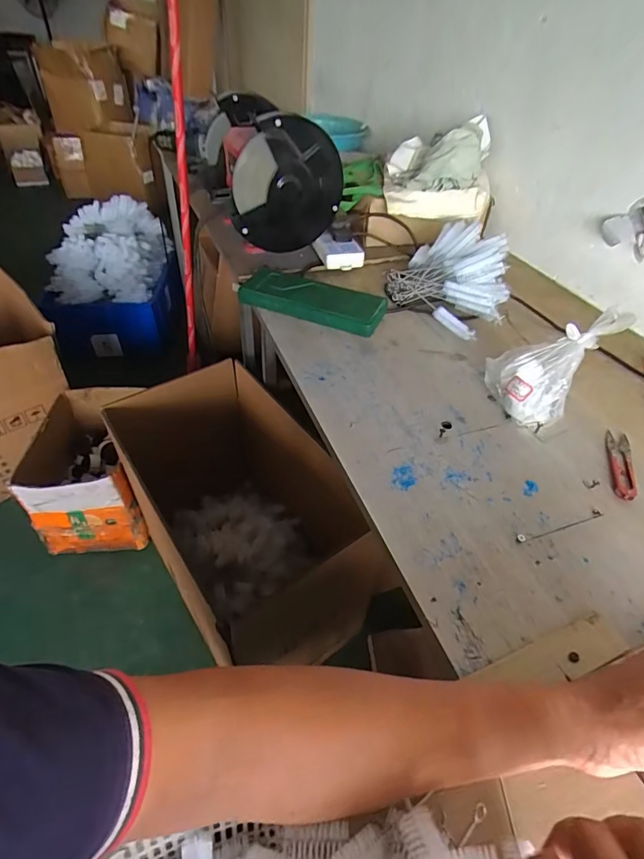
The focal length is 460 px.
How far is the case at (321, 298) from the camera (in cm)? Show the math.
Endpoints: (243, 282), (382, 319)
Real size ≈ 25.4 cm
Apparent size = √((382 - 243)² + (319 - 282)²) = 144 px
Depth = focal length × real size / apparent size = 460 × 25.4 / 144 = 81.1 cm
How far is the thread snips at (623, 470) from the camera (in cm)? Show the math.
Endpoints: (610, 430), (621, 499)
Real size ≈ 8.6 cm
Apparent size = √((621 - 610)² + (499 - 430)²) = 70 px
Depth = focal length × real size / apparent size = 460 × 8.6 / 70 = 56.5 cm
